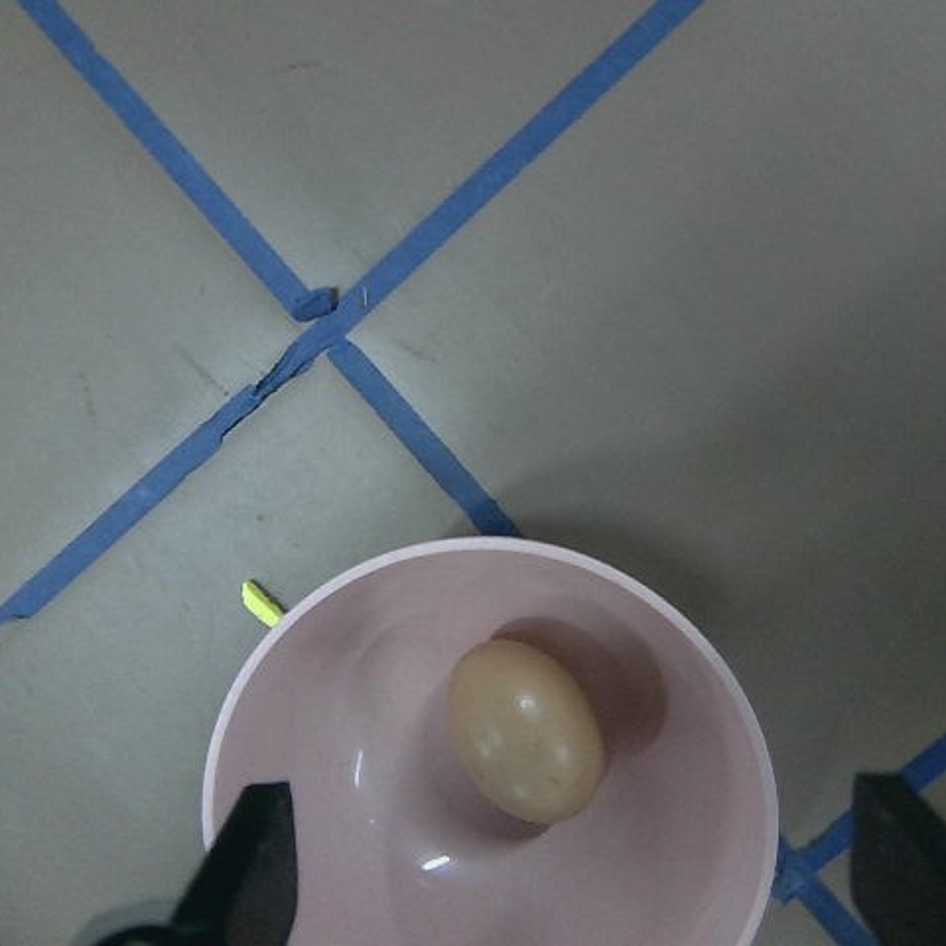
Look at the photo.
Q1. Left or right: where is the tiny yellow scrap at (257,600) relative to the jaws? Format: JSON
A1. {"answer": "left"}

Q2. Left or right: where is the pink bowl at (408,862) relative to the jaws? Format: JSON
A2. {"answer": "left"}

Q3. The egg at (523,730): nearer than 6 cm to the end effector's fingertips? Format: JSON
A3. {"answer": false}

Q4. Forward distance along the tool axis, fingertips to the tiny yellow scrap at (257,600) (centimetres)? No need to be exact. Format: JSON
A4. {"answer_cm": 13}

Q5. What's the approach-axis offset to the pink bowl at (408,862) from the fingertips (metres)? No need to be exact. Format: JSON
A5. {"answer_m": 0.12}

